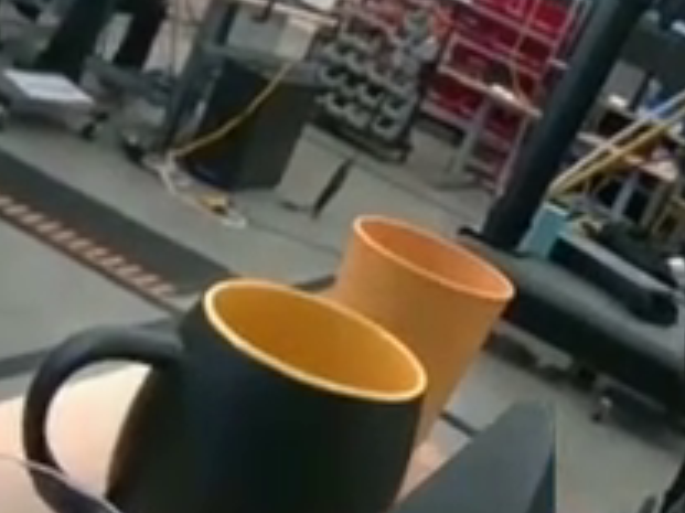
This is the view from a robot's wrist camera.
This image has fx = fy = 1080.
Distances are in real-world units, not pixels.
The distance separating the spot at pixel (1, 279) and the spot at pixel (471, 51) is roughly two hundred sixty-one centimetres.
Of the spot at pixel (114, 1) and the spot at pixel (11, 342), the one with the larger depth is the spot at pixel (114, 1).
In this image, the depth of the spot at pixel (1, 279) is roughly two hundred sixty-six centimetres.
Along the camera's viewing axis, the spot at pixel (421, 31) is four hundred seventy-two centimetres out.
